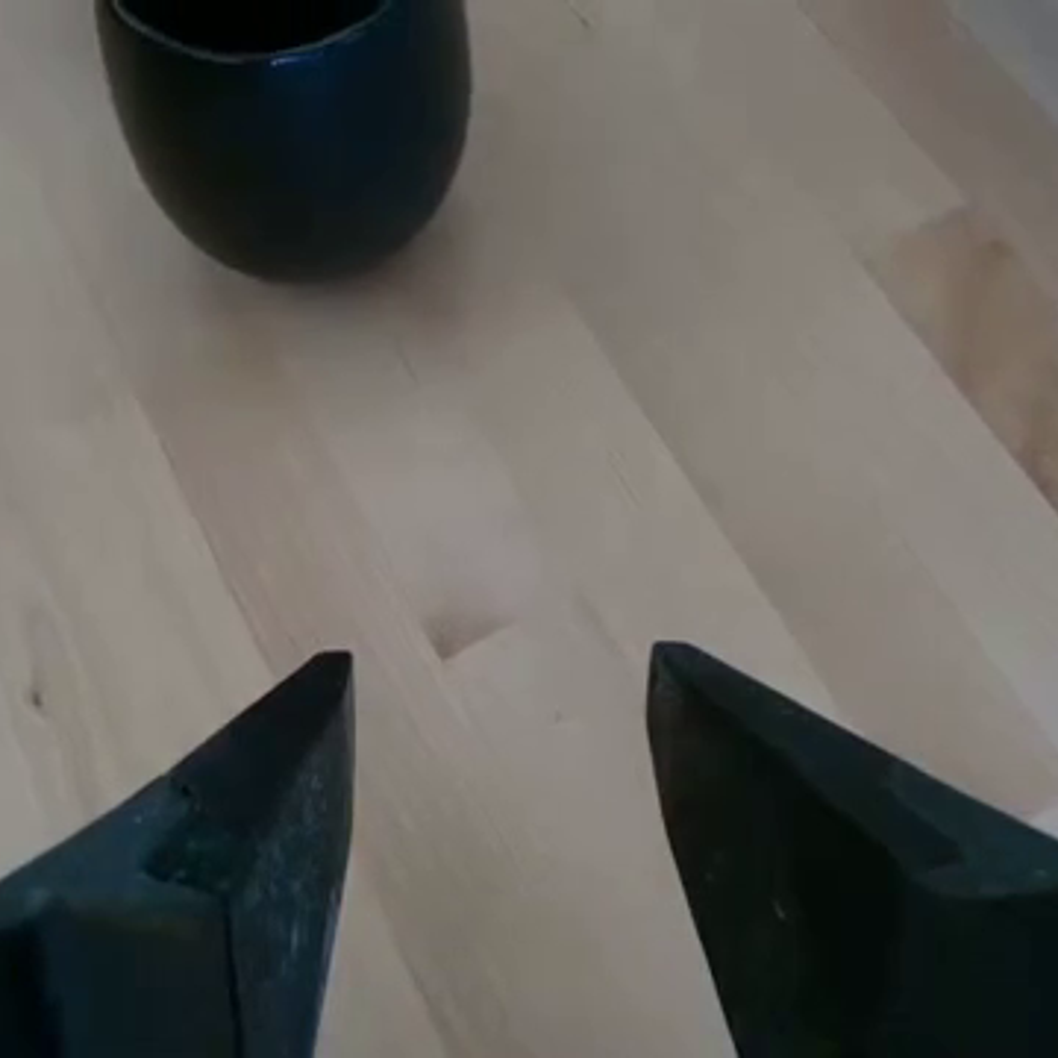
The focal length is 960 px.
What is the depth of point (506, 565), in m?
0.289
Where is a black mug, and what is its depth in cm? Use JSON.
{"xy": [289, 98], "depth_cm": 24.3}
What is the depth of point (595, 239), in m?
0.325
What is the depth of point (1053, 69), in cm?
34.2
